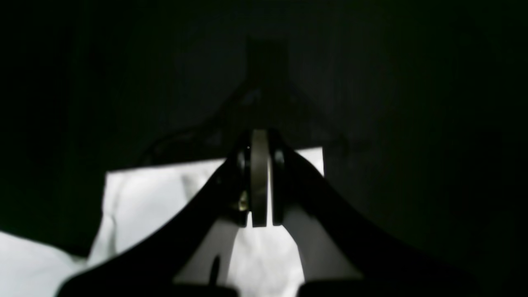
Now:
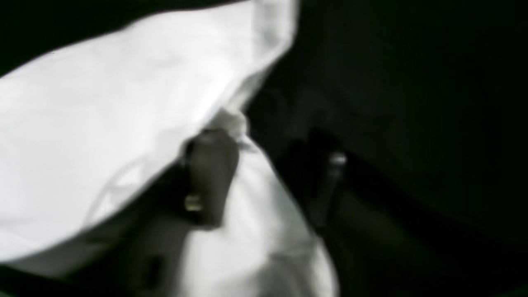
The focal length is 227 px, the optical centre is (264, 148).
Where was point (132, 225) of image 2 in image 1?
on the gripper
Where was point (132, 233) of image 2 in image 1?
on the gripper
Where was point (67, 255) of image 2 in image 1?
on the gripper
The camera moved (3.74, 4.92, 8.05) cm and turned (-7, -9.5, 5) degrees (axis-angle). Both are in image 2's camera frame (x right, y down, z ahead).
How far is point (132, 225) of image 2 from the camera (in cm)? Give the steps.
Same point in image 1: it moves with the camera, so can't triangulate
Depth ≈ 5.8 cm
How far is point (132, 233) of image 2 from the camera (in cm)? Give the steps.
Same point in image 1: it moves with the camera, so can't triangulate
Depth ≈ 5.6 cm
